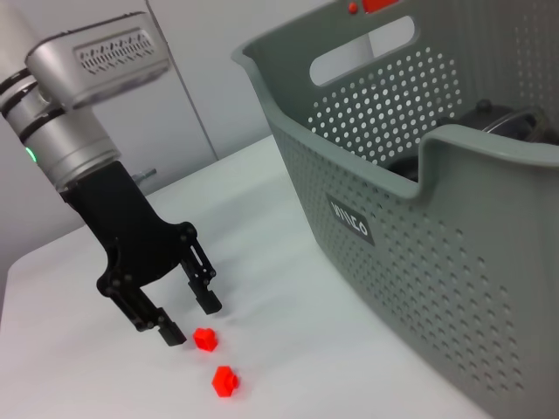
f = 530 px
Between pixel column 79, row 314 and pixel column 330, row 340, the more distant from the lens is pixel column 79, row 314.
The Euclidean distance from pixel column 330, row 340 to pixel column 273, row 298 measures 3.1 inches.
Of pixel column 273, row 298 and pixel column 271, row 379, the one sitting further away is pixel column 273, row 298.
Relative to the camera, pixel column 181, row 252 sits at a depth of 16.6 inches.
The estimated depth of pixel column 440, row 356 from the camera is 12.3 inches.
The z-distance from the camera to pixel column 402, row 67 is 19.5 inches.
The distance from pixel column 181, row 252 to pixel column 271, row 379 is 4.7 inches.
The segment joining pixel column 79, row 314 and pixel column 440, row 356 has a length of 15.0 inches.
